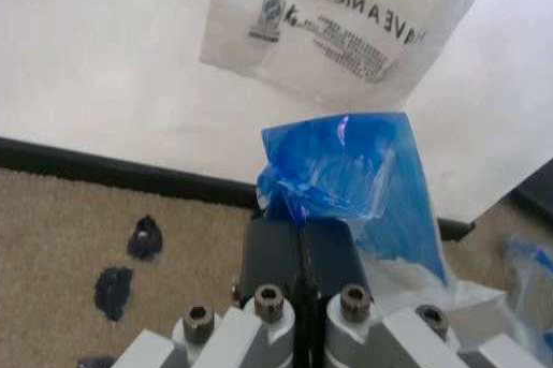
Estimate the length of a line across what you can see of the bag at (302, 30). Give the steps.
Physical size ≈ 28.8 cm
Endpoints: (205, 30), (451, 30)
Size in the image = 451 − 205 = 246 px
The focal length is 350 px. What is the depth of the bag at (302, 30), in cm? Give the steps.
Depth = focal length × physical size / size in the image = 350 × 28.8 / 246 = 41.0 cm
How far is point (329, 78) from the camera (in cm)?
44.7
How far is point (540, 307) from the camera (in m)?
0.728
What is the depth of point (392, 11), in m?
0.382
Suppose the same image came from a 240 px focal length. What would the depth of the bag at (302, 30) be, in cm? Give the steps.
Depth = focal length × physical size / size in the image = 240 × 28.8 / 246 = 28.1 cm
